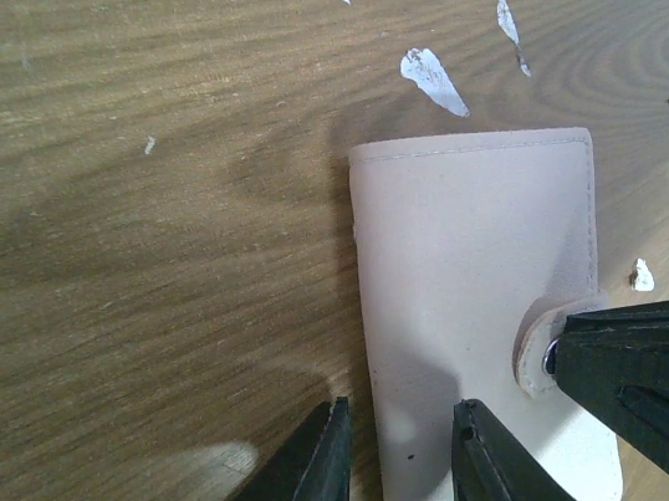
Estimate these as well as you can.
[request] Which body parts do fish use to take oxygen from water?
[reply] Fish use their gills to take oxygen from water.
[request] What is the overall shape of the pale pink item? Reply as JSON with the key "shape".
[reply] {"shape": "rectangular"}
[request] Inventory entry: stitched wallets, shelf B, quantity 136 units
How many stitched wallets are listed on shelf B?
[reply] The entry lists 136 stitched wallets on shelf B.
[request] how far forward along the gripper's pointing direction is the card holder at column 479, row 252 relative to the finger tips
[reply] 2.0 cm.
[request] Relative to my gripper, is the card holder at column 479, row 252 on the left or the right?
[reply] Right.
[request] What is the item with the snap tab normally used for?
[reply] Holding cards or money
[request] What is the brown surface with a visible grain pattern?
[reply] A wood-grain tabletop
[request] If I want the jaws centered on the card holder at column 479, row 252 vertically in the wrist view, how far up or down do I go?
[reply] Up: 2.9 cm.
